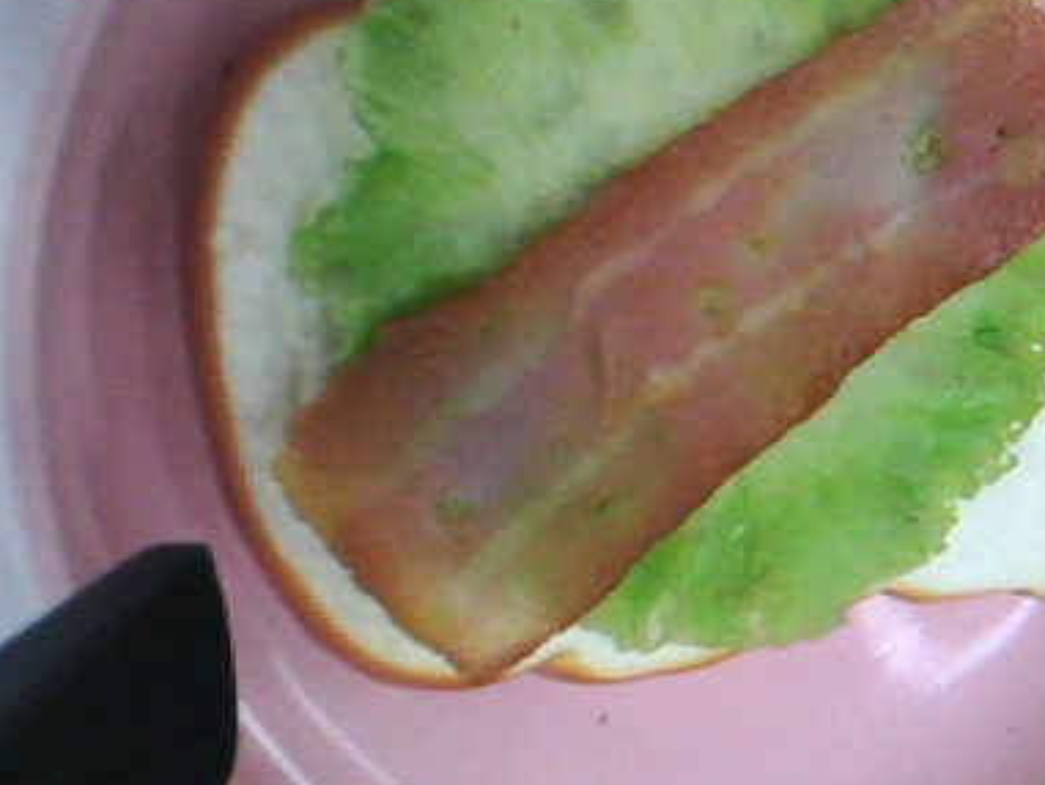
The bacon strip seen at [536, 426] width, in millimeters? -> 43
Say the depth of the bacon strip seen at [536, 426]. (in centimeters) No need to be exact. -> 18
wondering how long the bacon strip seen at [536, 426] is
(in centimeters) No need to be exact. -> 13
